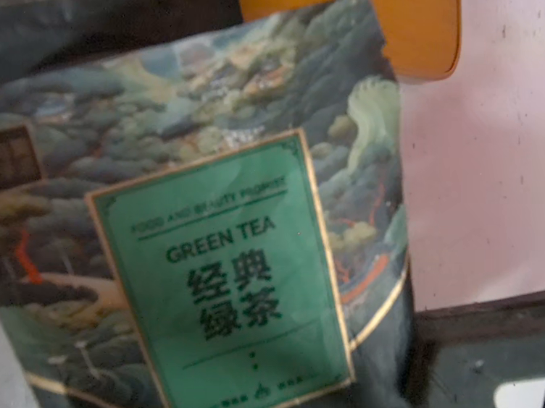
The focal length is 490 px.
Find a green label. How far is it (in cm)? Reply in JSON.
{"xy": [211, 231], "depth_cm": 8.4}
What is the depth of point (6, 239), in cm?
7.7
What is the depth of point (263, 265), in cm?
8.8
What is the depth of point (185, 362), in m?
0.09
